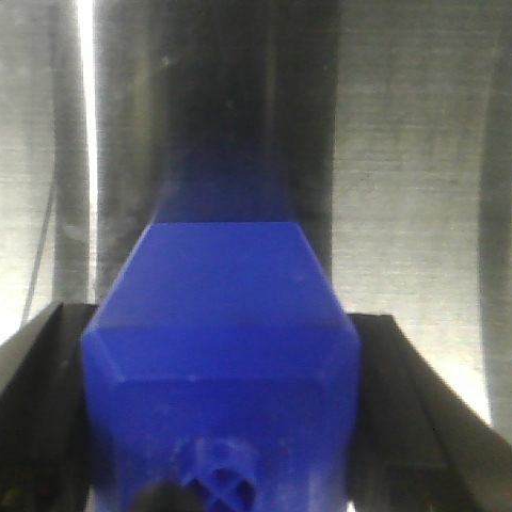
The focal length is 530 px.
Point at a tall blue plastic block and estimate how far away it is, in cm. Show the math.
Location: (221, 344)
Edges: (84, 366), (357, 366)
Size in the image = 357 - 84 = 273 px
Actual size ≈ 4.2 cm
Distance = focal length × actual size / size in the image = 530 × 4.2 / 273 = 8.2 cm
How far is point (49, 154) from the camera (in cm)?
14.2
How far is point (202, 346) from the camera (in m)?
0.080
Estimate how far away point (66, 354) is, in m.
0.094
